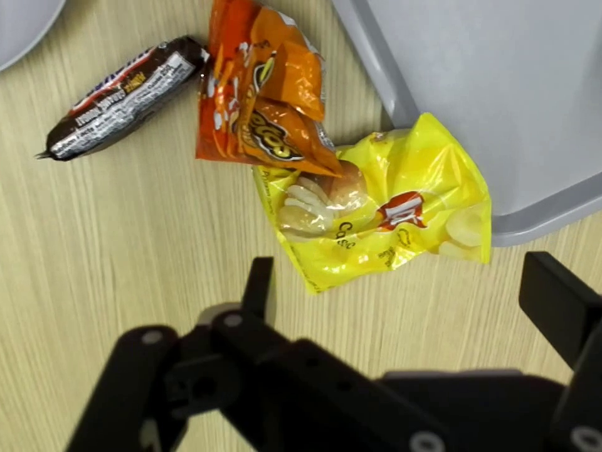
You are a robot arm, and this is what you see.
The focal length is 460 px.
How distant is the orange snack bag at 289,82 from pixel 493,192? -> approx. 0.181 m
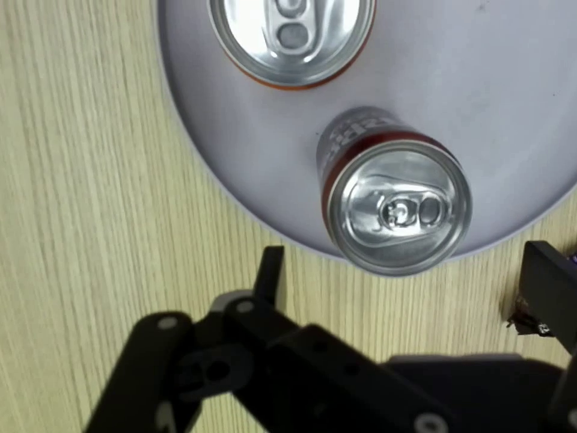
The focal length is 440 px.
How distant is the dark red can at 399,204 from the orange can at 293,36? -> approx. 0.069 m
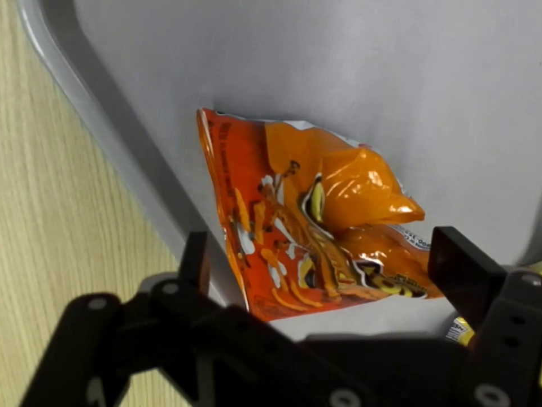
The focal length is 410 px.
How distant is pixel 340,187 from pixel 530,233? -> approx. 0.146 m
